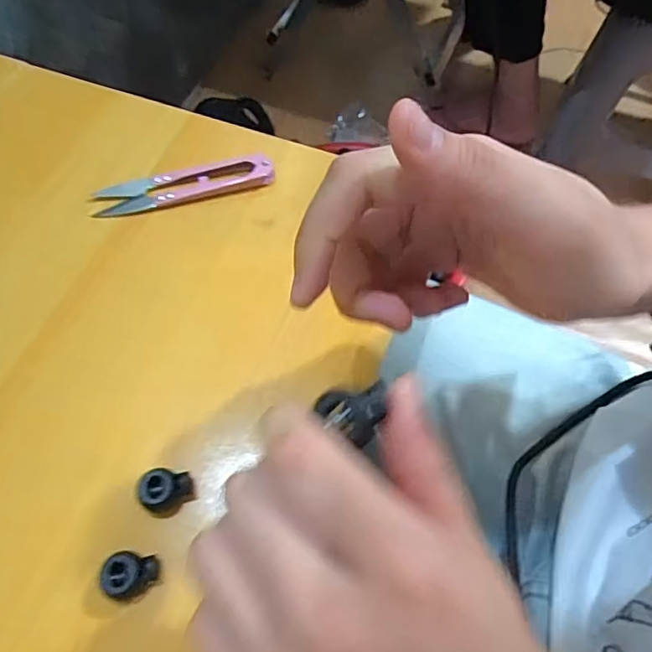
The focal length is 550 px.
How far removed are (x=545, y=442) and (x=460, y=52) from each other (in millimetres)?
1014

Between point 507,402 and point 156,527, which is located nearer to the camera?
point 156,527

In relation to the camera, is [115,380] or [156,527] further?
[115,380]

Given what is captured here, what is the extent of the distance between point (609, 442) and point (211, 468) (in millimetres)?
201

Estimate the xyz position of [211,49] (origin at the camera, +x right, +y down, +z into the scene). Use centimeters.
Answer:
(-21.1, -51.2, 102.1)

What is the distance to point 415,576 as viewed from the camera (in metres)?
0.123

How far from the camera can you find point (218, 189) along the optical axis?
12.35 inches

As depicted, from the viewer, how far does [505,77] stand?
95.3 centimetres

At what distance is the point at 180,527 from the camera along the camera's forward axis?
23.2 centimetres

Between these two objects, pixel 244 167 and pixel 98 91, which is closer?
pixel 244 167

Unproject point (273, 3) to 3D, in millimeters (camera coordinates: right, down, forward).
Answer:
(-112, -691, 1185)

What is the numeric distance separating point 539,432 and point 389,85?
940mm

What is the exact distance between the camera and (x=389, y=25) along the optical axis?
100.4 centimetres

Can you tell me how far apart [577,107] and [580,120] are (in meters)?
0.021

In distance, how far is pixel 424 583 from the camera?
0.403ft

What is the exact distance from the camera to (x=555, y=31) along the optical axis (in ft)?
4.274

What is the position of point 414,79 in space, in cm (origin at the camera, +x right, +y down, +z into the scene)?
(17.3, -48.4, 108.3)

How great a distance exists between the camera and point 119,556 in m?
0.217

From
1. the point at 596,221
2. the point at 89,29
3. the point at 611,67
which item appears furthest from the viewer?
the point at 611,67

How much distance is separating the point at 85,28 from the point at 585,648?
852mm

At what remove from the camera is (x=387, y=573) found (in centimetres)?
12.2

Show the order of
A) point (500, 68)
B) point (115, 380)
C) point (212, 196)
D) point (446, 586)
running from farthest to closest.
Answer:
1. point (500, 68)
2. point (212, 196)
3. point (115, 380)
4. point (446, 586)

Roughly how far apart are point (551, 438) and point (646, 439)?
0.051 meters
